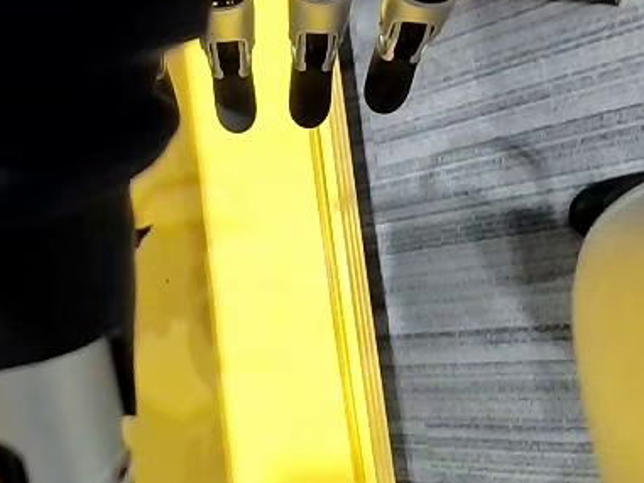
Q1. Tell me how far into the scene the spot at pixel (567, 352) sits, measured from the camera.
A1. 22 in

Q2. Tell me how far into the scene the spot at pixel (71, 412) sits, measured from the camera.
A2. 3 in

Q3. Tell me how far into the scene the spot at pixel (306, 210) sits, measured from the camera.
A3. 17 in

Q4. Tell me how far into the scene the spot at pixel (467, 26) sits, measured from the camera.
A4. 22 in

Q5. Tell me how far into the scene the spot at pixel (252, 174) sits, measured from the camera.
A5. 18 in

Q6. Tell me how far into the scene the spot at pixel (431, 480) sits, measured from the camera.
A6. 25 in

